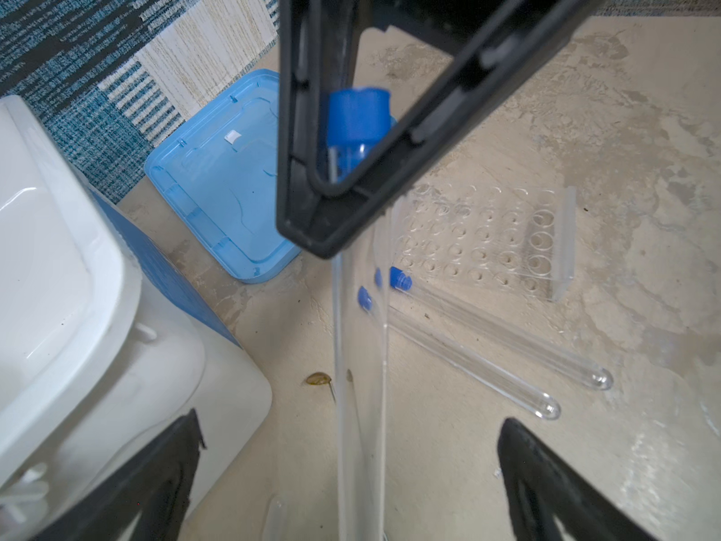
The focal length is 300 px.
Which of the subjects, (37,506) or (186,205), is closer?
(37,506)

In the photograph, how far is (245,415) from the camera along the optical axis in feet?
0.683

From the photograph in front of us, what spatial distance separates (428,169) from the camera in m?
0.063

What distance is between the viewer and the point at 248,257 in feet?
1.039

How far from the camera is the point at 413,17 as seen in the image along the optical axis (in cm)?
7.7

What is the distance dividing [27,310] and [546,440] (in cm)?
47.9

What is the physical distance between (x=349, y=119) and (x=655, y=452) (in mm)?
242

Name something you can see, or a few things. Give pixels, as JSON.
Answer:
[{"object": "clear tube rack", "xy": [486, 235]}]

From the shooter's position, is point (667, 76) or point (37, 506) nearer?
point (37, 506)

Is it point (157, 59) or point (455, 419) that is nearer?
point (455, 419)

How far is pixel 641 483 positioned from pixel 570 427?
3.7cm

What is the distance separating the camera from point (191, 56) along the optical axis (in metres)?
0.488

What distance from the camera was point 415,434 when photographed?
0.213 meters

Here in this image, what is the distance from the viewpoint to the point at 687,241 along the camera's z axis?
229mm

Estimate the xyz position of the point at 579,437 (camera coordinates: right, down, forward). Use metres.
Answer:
(0.133, 0.095, 0.193)

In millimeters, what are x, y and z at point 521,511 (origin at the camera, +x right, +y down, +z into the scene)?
(45, 64, 90)

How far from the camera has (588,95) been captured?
1.029ft

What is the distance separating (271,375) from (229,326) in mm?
67
